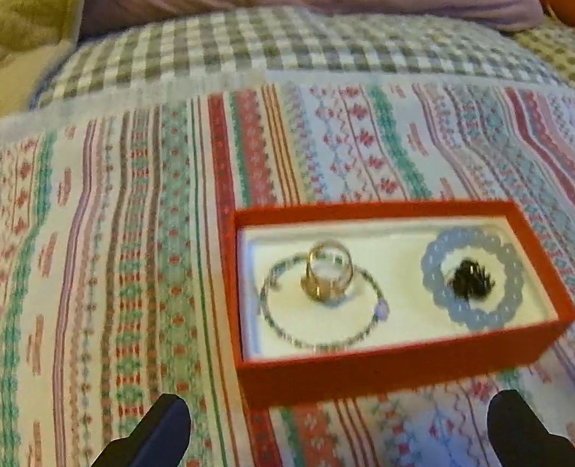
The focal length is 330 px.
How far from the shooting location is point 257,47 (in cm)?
37.6

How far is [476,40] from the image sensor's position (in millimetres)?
436

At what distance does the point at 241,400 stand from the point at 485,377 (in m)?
0.14

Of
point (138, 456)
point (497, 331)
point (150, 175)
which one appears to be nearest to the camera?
point (138, 456)

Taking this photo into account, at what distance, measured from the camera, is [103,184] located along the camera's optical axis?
12.22 inches

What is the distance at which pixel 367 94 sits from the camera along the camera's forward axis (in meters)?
0.36

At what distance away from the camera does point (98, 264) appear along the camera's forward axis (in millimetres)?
254

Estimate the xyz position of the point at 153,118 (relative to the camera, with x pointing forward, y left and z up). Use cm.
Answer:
(34.2, 12.8, 11.0)

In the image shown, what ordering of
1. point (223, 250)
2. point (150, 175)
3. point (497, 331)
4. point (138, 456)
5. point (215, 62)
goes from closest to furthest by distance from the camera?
1. point (138, 456)
2. point (497, 331)
3. point (223, 250)
4. point (150, 175)
5. point (215, 62)

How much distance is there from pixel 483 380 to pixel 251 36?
39.9 centimetres

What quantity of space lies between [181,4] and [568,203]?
1.853 ft

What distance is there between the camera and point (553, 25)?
0.54 metres

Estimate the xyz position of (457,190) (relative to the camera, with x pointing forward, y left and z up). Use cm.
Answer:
(30.1, -14.0, 3.9)

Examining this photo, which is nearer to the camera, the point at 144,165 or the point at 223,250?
the point at 223,250

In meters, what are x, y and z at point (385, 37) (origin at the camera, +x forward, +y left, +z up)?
(0.415, -0.109, 0.240)

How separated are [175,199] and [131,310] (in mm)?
100

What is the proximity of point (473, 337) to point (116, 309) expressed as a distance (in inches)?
8.22

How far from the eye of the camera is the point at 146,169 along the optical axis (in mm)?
319

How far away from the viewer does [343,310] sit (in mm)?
192

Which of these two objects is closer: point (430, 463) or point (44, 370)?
point (430, 463)

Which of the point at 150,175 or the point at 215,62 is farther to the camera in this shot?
the point at 215,62

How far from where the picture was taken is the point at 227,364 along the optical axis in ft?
0.68

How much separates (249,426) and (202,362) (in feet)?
0.15
